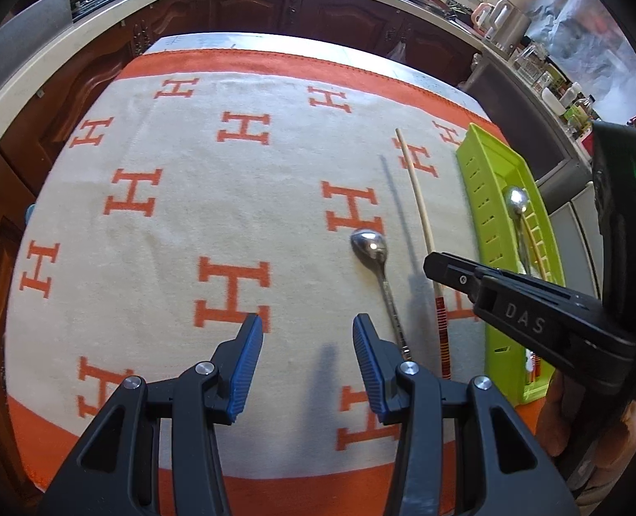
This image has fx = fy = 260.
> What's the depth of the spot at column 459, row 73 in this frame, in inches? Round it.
30 in
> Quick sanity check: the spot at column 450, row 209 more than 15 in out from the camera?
No
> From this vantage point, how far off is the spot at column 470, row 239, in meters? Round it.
0.22 m
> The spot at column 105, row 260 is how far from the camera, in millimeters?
131 mm
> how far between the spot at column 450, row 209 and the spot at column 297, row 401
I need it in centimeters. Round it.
22 cm
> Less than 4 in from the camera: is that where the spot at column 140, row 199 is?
No
